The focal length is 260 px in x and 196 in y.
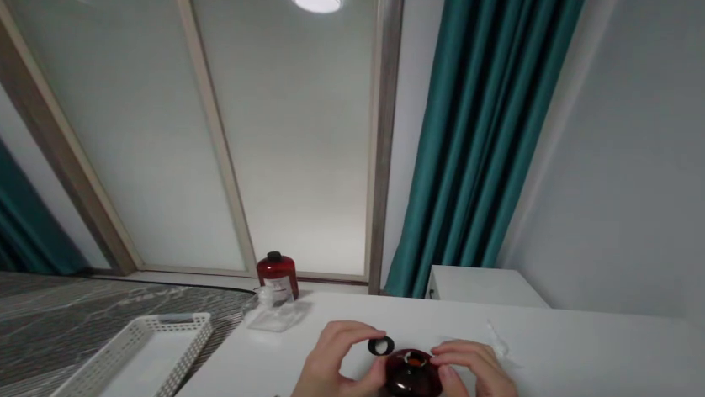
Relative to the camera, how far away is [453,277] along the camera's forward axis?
3.543 ft

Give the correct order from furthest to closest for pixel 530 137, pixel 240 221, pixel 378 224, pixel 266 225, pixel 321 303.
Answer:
pixel 266 225 → pixel 240 221 → pixel 378 224 → pixel 530 137 → pixel 321 303

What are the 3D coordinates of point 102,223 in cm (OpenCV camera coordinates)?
(-162.3, 23.0, 187.8)

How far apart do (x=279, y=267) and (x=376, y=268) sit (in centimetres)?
106.8

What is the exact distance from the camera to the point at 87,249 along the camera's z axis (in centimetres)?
194.3

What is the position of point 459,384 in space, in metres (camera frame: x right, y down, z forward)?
(0.103, 0.240, 0.214)

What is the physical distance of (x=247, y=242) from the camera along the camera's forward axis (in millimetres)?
1791

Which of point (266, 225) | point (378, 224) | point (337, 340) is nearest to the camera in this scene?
point (337, 340)

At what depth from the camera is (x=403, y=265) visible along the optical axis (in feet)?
4.326

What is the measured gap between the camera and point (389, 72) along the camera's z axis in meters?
1.117

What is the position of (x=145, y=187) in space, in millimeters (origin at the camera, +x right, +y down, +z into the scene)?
(-1211, -71, 1715)

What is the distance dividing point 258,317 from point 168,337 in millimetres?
377

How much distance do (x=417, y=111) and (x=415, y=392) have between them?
3.979 feet

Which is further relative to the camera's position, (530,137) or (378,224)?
(378,224)

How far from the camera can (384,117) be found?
3.893 ft

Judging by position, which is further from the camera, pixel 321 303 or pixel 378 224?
pixel 378 224

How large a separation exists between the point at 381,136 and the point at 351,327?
1.085 meters

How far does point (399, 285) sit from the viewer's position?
4.575 ft

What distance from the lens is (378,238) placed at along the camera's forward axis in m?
1.430

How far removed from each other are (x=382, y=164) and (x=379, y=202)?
253 mm

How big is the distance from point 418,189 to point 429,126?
317 millimetres

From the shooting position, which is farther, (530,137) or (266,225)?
(266,225)

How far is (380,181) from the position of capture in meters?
1.268
